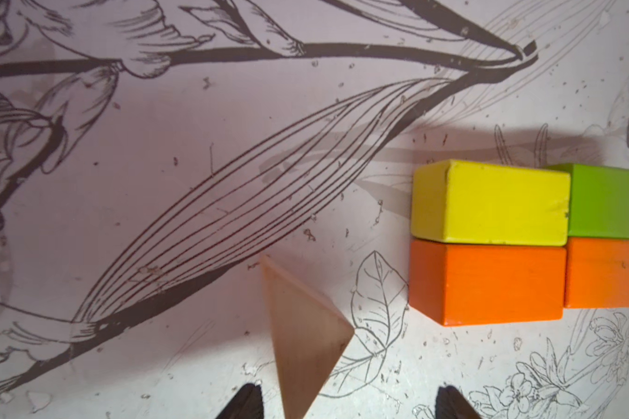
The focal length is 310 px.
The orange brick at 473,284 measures 3.0 centimetres across.
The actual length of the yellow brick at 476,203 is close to 6.6 centimetres.
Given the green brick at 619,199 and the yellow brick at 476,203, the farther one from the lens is the green brick.
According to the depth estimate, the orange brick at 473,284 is 12.3 centimetres from the camera.
